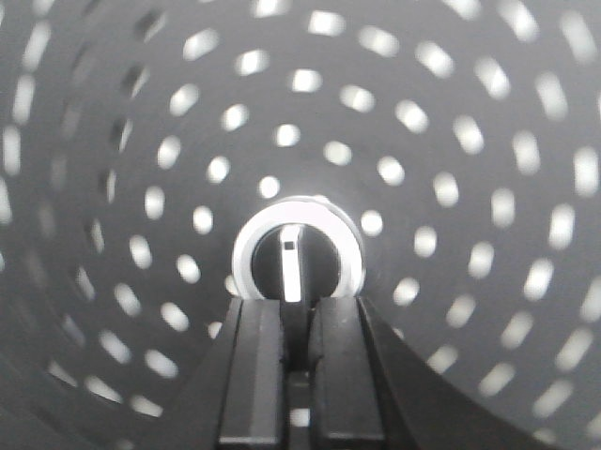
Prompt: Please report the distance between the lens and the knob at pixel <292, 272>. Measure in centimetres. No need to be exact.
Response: 12 cm.

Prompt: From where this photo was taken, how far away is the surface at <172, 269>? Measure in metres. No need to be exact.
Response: 0.15 m.

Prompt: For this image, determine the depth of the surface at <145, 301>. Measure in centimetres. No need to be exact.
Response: 15 cm.

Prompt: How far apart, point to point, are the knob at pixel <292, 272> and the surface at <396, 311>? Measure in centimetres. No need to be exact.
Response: 4 cm.

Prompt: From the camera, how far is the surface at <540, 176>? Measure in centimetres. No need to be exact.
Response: 13 cm.

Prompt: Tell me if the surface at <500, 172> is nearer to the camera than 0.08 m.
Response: No.

